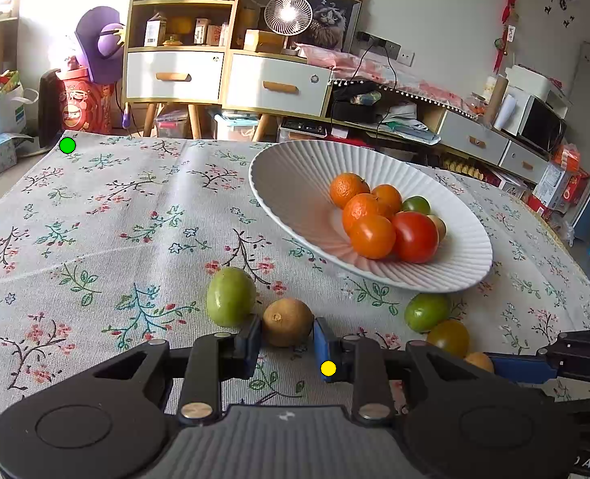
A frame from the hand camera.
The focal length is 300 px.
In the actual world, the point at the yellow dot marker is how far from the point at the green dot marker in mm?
Close to 395 mm.
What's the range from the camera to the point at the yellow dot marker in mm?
The point at the yellow dot marker sits about 98 mm away.
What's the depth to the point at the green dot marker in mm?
Somewhere near 290 mm.
